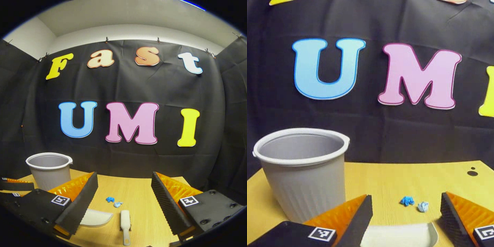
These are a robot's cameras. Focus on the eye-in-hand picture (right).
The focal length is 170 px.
Input: Please identify which of the wooden desktop at (381, 180) and the grey garbage bin at (302, 171) is nearest the camera.
Output: The grey garbage bin is nearer the lens.
Input: Please identify which of the point at (340, 223) and the point at (419, 115) is nearest the camera.
Output: The point at (340, 223) is nearer the lens.
Input: Please identify which of the point at (425, 52) and the point at (436, 138) is nearest the camera.
Output: The point at (425, 52) is nearer the lens.
Input: depth of the point at (469, 57)
Round it.
Output: Close to 23 in.
Input: What distance is the point at (413, 182) from the camera at? Round it.
Output: It's roughly 24 in from the lens.
Input: Estimate how far from the lens the point at (350, 27) is. Round it.
Output: About 21 in from the camera.
